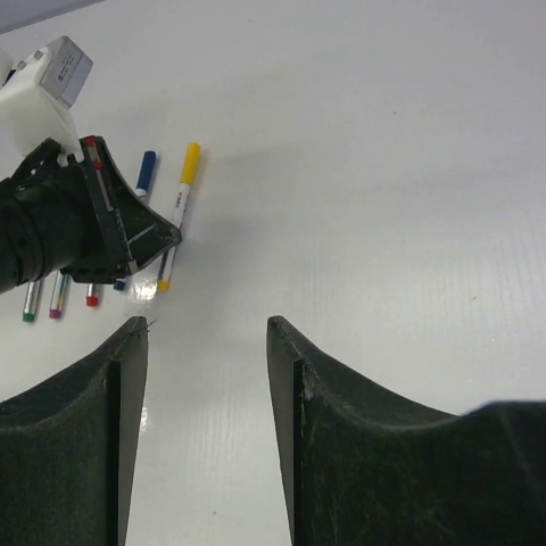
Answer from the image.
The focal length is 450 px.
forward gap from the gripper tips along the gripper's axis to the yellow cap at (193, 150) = 27.2 centimeters
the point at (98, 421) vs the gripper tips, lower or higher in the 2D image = Lower
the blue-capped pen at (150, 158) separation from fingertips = 31.9 centimeters
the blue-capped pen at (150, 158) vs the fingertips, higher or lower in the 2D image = Higher
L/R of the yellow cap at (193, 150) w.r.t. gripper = Left
